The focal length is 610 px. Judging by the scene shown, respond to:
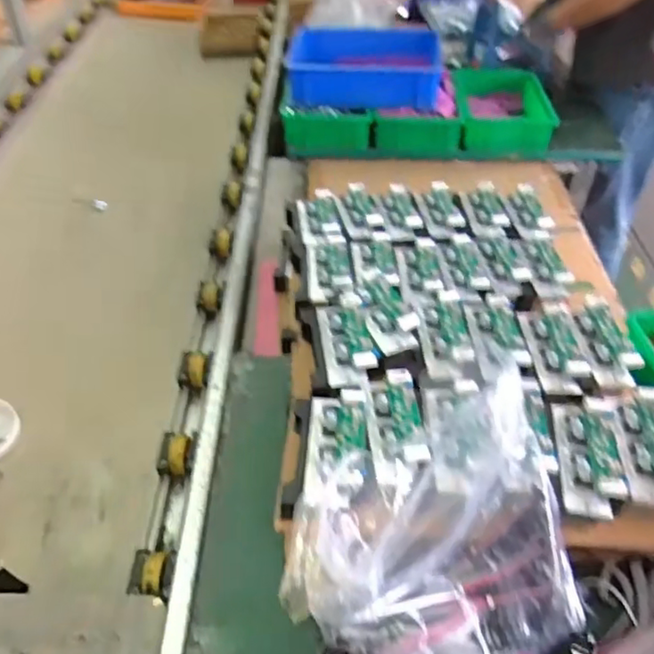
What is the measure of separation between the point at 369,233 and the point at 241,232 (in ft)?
0.760

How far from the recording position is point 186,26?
1803mm

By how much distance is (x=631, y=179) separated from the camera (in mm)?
1477

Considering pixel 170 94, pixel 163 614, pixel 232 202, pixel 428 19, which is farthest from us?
pixel 428 19

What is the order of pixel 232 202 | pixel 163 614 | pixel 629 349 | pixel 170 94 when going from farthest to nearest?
pixel 170 94 > pixel 232 202 > pixel 629 349 > pixel 163 614

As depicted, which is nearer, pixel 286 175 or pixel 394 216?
pixel 394 216

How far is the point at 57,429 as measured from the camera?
2.763ft

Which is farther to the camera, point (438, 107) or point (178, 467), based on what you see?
point (438, 107)

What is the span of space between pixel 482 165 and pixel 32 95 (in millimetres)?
1078

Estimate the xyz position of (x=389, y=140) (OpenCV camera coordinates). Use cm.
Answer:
(12.7, -37.8, 124.4)

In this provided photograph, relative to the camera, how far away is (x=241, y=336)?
91.3 cm

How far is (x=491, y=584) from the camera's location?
547 mm

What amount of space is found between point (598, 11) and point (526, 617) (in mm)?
1214

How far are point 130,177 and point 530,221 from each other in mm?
792

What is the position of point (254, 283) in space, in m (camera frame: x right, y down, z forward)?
(-0.121, -0.072, 1.019)

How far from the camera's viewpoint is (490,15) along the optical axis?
1312 mm

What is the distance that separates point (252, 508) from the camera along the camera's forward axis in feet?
2.235

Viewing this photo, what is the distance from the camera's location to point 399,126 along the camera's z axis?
1.222 metres

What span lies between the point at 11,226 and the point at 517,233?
35.54 inches

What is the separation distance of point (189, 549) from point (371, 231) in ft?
1.679

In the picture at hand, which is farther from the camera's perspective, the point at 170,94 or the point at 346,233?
the point at 170,94

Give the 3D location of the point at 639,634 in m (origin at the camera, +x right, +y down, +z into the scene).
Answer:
(0.293, 0.289, 0.576)

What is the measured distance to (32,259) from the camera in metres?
1.119
